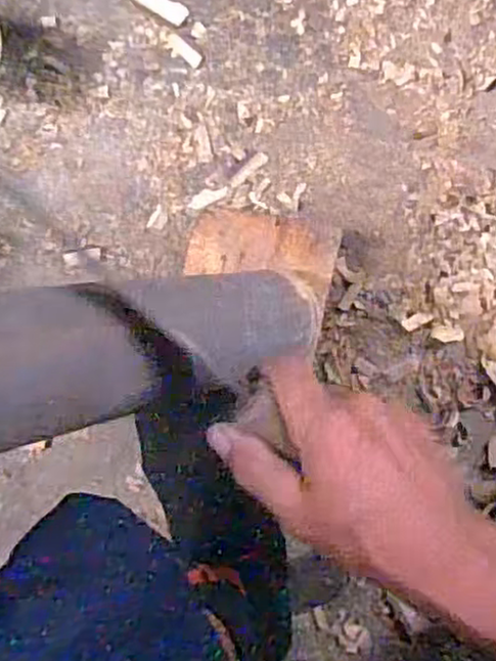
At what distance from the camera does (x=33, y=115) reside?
23.18 inches

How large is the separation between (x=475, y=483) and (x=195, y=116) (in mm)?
379

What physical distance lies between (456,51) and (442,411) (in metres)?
0.296

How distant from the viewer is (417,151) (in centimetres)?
53.8

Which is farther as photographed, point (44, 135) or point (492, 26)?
point (44, 135)

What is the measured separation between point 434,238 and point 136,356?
0.920 ft

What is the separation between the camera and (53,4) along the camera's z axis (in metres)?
0.568

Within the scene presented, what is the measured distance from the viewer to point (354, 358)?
57.5cm

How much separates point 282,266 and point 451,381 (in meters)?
0.170

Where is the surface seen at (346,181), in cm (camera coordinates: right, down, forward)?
(8.1, -12.3, 55.4)

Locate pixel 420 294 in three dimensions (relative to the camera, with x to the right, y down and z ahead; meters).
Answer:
(0.141, -0.029, 0.549)

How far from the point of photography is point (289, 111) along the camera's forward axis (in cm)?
55.4

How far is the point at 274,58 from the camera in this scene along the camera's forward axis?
0.551m

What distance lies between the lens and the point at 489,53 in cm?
51.6

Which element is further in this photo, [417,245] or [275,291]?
[417,245]

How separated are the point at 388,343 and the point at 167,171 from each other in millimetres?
233

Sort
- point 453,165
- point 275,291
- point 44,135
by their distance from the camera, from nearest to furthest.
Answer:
point 275,291, point 453,165, point 44,135

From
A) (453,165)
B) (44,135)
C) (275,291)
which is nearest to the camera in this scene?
(275,291)

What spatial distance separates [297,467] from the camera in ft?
1.190

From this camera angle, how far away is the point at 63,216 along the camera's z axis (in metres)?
0.599

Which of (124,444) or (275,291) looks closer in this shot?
(275,291)

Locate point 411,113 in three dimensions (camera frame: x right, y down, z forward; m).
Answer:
(0.133, -0.177, 0.533)

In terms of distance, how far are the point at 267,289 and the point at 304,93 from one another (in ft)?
0.610
